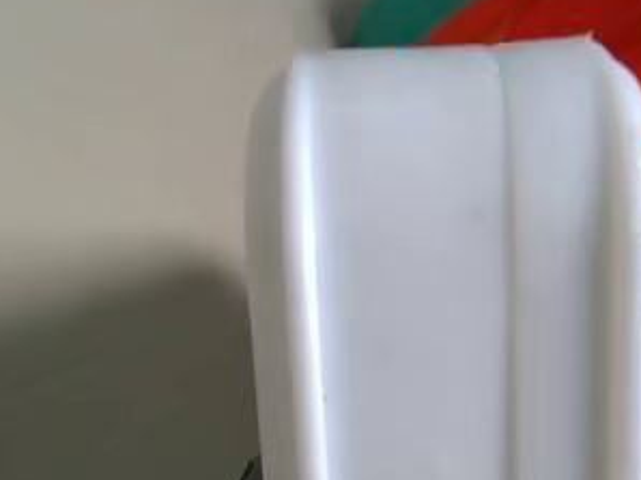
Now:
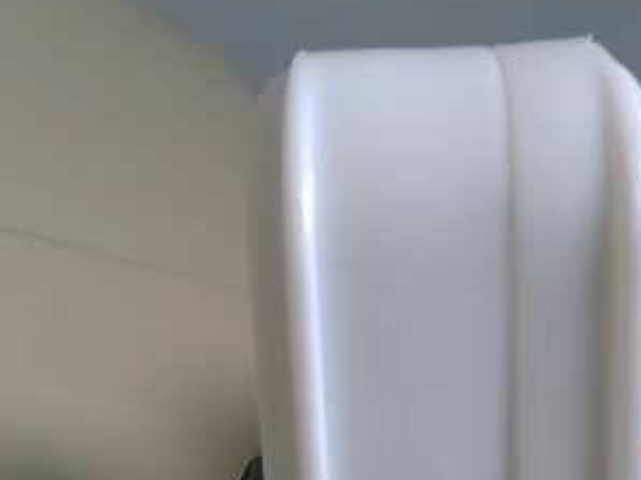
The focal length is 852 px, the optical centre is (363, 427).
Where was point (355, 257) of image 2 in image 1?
moved
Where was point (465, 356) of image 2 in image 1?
moved
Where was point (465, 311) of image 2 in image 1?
moved
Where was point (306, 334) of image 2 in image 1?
moved
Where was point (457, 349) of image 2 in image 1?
moved
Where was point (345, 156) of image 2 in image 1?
moved
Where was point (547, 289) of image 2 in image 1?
moved
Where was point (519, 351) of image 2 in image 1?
moved
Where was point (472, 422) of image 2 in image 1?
moved
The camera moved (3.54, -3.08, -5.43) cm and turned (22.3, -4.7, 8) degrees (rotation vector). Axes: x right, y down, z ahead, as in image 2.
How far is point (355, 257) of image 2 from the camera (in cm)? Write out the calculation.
Match in image 1: it moved, so can't triangulate
Depth by eye: about 6.0 cm
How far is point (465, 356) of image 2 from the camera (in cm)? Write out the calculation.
Match in image 1: it moved, so can't triangulate
Depth by eye: about 6.1 cm
